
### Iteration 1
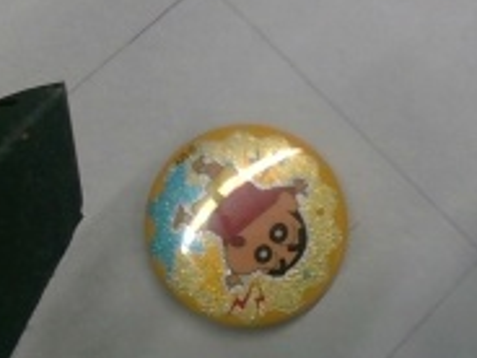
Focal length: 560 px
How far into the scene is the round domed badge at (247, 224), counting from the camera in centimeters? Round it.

12


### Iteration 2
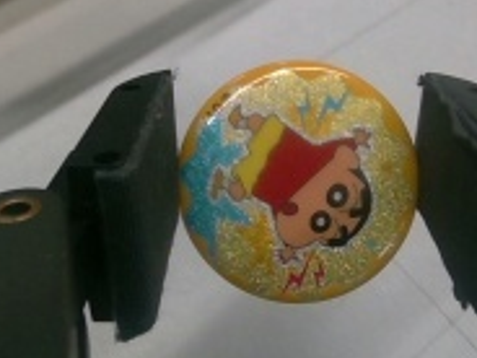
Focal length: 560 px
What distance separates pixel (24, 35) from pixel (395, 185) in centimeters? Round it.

15

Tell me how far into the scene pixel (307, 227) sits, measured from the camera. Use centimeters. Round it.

9

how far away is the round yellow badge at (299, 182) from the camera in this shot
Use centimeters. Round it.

9


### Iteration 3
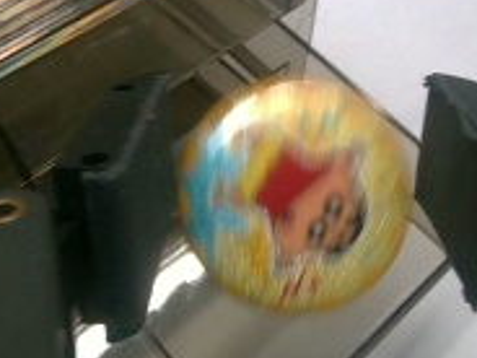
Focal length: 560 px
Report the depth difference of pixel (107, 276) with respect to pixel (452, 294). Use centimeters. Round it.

-9

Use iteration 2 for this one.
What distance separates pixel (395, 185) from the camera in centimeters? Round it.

10

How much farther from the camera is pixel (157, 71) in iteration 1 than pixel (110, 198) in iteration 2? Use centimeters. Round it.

6

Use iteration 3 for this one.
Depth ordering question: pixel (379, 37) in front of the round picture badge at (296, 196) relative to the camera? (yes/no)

no

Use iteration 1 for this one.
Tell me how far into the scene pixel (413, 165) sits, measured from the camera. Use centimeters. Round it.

13

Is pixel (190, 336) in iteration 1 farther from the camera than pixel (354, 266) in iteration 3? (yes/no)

yes

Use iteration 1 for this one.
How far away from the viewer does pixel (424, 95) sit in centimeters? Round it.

13

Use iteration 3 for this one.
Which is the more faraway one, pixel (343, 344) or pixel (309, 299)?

pixel (343, 344)

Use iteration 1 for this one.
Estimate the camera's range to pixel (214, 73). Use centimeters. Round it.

13

